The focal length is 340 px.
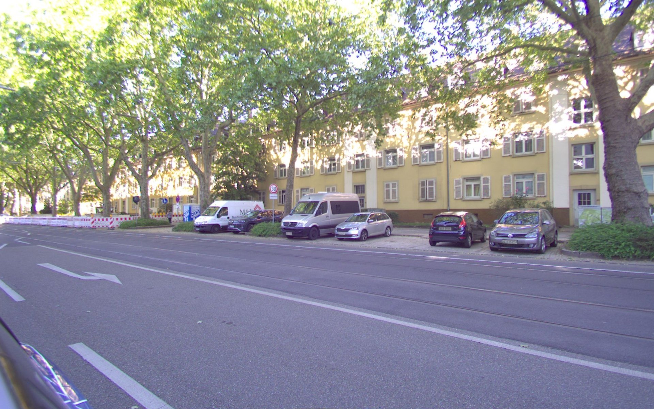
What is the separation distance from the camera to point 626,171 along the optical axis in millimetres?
11546

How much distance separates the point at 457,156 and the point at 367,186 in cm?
837

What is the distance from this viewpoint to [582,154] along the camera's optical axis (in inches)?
1056

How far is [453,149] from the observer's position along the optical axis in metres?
26.9

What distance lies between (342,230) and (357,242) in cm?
93

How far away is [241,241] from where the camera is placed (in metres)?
18.0

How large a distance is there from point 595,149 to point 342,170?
64.2 ft

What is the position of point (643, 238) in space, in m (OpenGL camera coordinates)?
(9.86, -1.05, -10.42)

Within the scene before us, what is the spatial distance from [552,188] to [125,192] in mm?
66376

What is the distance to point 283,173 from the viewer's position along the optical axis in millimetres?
38961

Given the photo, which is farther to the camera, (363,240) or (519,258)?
(363,240)

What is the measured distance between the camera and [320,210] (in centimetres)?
1861

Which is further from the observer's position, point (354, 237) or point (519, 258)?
point (354, 237)

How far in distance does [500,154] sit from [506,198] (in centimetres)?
310

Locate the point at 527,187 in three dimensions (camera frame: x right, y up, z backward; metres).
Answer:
(13.81, 1.00, -22.78)

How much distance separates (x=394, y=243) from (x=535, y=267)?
27.9 ft

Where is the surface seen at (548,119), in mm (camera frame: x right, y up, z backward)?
(15279, 5495, -22945)

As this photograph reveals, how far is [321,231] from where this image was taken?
18.9m

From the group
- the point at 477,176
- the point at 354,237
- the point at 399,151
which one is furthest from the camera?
the point at 399,151

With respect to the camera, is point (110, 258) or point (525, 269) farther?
point (110, 258)

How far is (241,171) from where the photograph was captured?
4053 cm

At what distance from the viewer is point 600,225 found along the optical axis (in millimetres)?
12046

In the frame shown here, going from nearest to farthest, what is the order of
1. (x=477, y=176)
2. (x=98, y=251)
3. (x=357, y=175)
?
(x=98, y=251) < (x=477, y=176) < (x=357, y=175)
